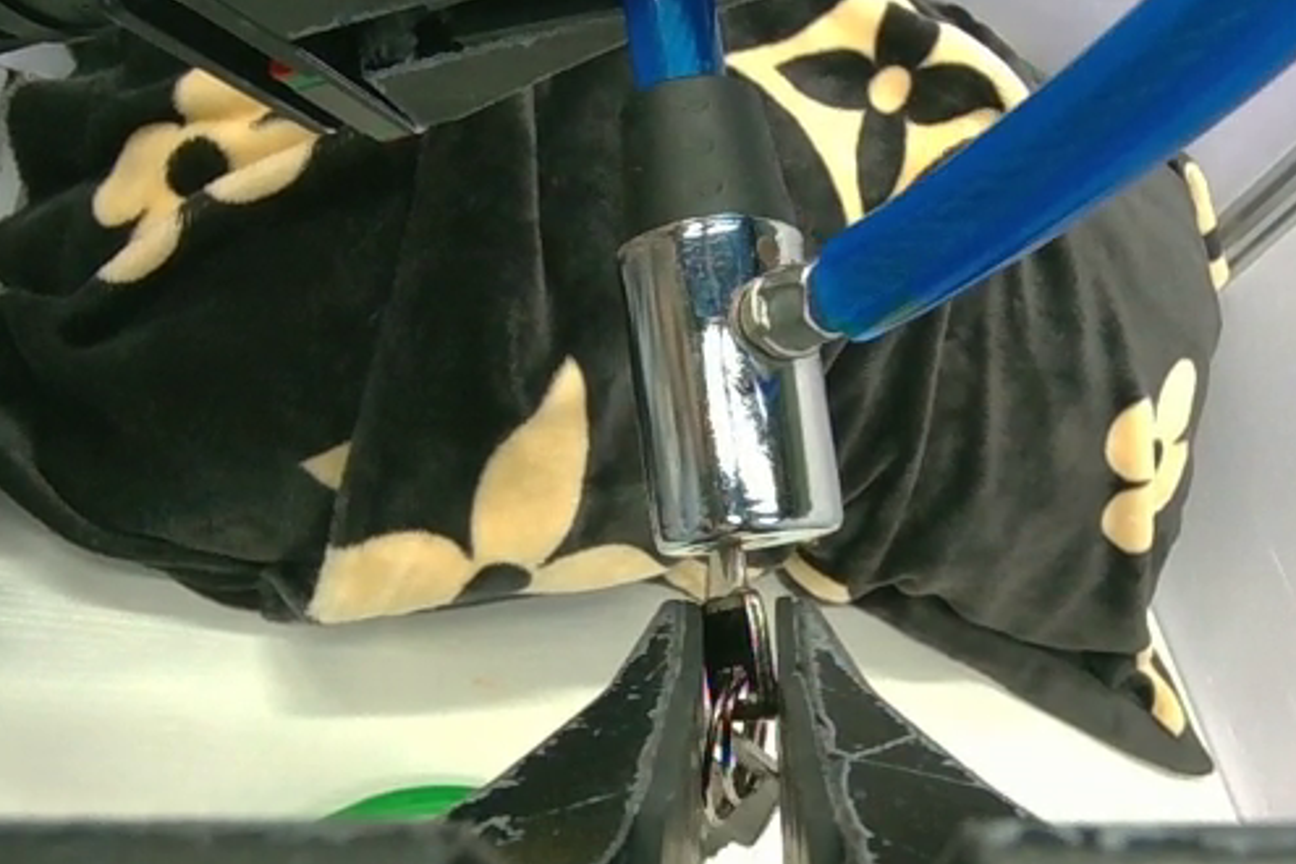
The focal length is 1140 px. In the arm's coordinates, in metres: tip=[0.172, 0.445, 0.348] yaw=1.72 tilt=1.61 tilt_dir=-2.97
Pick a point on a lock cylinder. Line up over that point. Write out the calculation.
Lock cylinder: pixel (729, 386)
Where the gripper would land: (741, 620)
Error right in the image ≈ -0.016 m
Error up in the image ≈ 0.013 m
Image right, in the arm's axes = (cos(yaw), sin(yaw)) = (cos(1.72), sin(1.72)) = (-0.149, 0.989)
Image up, in the arm's axes = (-sin(yaw), cos(yaw)) = (-0.989, -0.149)
Move = error right × image right + error up × image up = -0.016 × (-0.149, 0.989) + 0.013 × (-0.989, -0.149) = (-0.010, -0.018) m
Goal = tip + move = (0.172, 0.445) + (-0.010, -0.018) = (0.162, 0.427) m
Length of the move = √((-0.010)² + (-0.018)²) = 0.021 m
Lined up before the move (within 0.02 m)? 0.021 ≥ 0.02, so no
